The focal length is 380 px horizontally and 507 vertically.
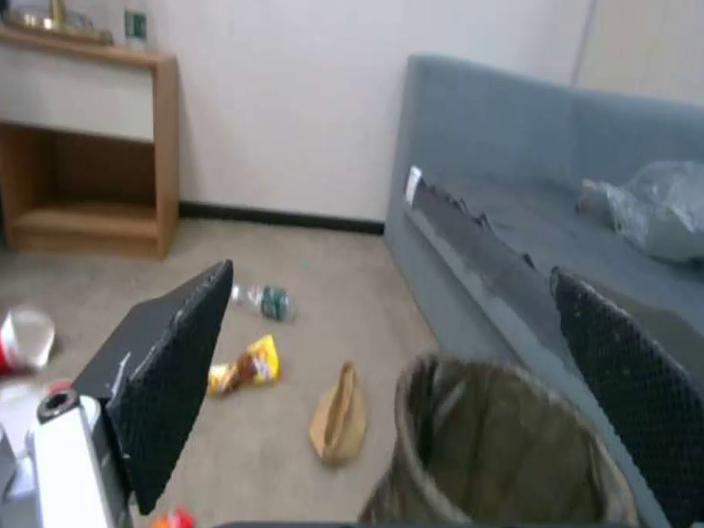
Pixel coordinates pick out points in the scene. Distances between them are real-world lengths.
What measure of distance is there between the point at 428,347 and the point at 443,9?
0.935 m

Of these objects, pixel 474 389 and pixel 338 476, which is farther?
pixel 338 476

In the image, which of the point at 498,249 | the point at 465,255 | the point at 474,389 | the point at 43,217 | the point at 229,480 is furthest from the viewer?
the point at 43,217

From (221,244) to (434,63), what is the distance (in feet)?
2.830

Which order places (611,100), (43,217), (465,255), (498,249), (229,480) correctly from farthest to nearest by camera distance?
1. (611,100)
2. (43,217)
3. (465,255)
4. (498,249)
5. (229,480)

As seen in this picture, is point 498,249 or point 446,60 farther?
point 446,60

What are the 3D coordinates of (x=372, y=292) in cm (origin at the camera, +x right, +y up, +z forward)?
(6.5, -7.0, 122.9)

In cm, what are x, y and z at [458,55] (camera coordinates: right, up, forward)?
(40.4, 59.2, 144.6)

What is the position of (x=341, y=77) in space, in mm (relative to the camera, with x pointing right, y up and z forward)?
(-36, 504, 1372)

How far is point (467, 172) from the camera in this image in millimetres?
1410

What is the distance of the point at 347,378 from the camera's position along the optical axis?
80.8 cm

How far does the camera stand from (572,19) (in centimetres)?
151.6

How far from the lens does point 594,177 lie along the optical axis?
4.256 ft

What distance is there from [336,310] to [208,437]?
49.4cm

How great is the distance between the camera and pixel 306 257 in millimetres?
1328

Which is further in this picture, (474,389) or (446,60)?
(446,60)

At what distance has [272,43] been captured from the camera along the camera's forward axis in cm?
128.3

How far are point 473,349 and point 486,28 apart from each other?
1009mm

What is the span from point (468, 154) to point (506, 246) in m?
0.696

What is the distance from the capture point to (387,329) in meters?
1.077

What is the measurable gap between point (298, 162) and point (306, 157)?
3.6cm

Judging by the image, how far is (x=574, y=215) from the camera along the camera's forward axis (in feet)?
3.660

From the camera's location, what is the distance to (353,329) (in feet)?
3.419
